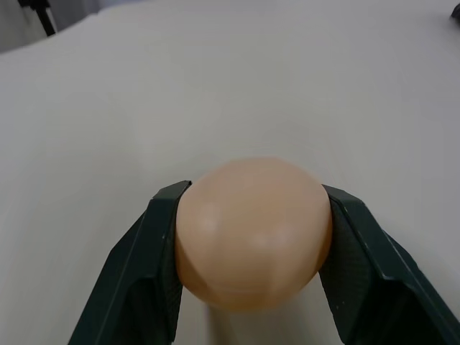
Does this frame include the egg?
Yes.
